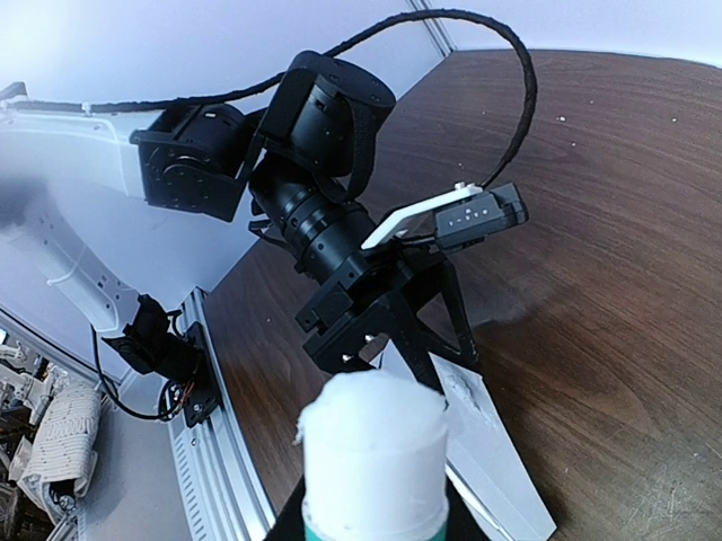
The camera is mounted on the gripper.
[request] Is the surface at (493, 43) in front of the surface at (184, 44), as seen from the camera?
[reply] no
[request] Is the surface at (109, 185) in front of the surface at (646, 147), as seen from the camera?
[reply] yes
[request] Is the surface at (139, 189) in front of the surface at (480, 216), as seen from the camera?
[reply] no
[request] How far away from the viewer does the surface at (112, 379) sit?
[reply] approx. 0.648 meters
